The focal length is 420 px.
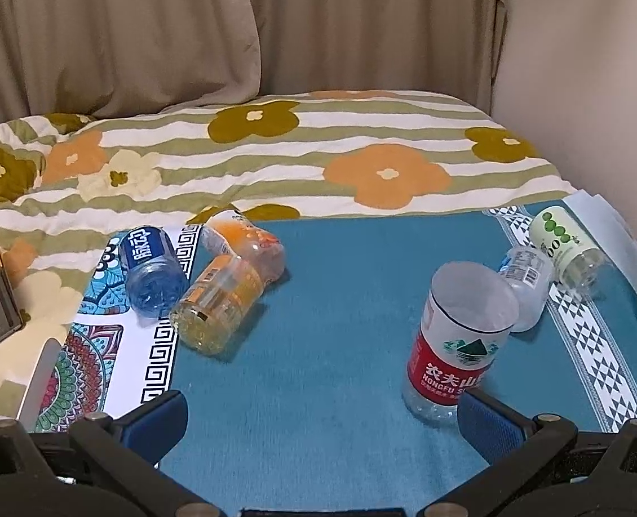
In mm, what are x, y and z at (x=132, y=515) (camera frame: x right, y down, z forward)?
(-31, 41, 54)

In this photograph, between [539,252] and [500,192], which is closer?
[539,252]

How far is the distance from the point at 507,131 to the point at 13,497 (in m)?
1.35

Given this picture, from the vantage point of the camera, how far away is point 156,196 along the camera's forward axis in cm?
95.7

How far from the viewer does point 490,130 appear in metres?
1.16

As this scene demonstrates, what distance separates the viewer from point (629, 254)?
16.71 inches

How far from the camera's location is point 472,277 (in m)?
0.27

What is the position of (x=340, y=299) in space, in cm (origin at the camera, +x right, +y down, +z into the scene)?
(2.3, 4.2, 43.1)

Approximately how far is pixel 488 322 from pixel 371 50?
145.6 cm

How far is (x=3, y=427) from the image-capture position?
0.245 feet

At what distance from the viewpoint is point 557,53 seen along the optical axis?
1044 millimetres

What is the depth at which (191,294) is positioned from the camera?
0.36 metres

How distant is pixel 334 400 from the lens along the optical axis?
1.128 feet

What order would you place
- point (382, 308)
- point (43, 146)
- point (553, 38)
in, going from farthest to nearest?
1. point (43, 146)
2. point (553, 38)
3. point (382, 308)

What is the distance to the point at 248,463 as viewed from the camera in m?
0.30

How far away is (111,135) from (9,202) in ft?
1.26

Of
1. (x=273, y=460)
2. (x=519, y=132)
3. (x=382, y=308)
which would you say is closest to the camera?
(x=273, y=460)

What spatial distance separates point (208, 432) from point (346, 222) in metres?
0.31

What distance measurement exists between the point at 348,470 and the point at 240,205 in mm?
694

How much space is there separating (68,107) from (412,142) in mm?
1300

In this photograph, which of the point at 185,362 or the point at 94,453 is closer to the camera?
the point at 94,453

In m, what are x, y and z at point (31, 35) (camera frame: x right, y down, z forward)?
(-1.031, -0.840, 1.104)

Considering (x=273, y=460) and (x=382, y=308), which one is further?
(x=382, y=308)
